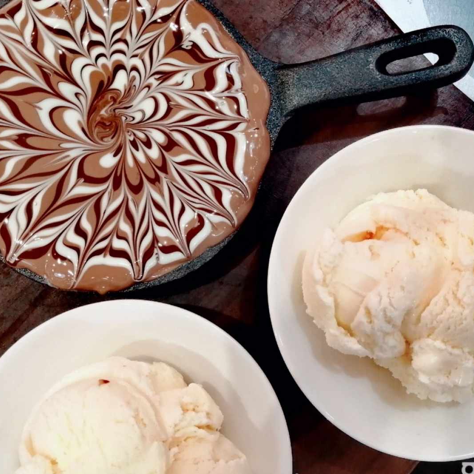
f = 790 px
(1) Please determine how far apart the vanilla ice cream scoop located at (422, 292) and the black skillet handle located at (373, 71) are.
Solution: approx 0.088 meters
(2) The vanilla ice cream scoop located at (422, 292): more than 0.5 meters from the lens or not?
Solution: no
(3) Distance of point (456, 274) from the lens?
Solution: Somewhere near 0.277 meters.
